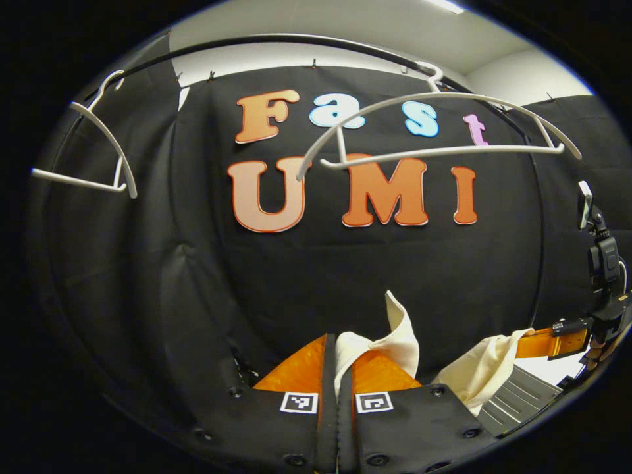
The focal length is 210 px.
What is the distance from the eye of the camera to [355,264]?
0.762 m

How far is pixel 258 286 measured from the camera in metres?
0.783

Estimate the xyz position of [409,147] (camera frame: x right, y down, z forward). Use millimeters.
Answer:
(372, -417, 725)

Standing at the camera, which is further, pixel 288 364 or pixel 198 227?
pixel 198 227

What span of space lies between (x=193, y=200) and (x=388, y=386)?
2.879 ft

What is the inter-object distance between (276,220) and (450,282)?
0.792 meters

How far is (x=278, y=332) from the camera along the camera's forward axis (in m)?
0.826

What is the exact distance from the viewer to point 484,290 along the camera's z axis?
0.747 meters

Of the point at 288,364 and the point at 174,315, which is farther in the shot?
the point at 174,315

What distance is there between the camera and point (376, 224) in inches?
29.15

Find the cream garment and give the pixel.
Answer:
[397, 336]

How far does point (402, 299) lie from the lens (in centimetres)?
79.1

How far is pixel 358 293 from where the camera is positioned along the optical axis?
2.565 feet

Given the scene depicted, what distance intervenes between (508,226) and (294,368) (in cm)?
110.4

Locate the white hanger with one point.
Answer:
(442, 124)

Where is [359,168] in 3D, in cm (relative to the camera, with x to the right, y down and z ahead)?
(14.8, -27.4, 69.8)

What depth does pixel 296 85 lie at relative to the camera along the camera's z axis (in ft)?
2.272

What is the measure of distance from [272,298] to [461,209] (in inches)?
34.64
